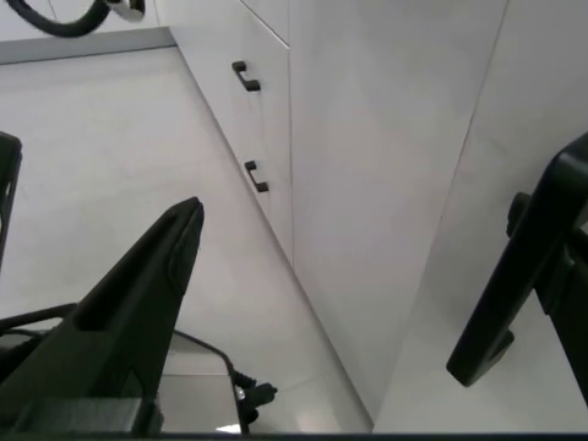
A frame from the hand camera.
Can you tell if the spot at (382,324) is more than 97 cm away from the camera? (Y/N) N.
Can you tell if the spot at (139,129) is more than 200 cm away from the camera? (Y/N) N.
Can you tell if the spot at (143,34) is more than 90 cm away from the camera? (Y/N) Y.
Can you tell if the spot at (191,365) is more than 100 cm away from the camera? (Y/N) N.
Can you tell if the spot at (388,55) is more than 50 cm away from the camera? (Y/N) N.
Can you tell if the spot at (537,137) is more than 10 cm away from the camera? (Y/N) Y.
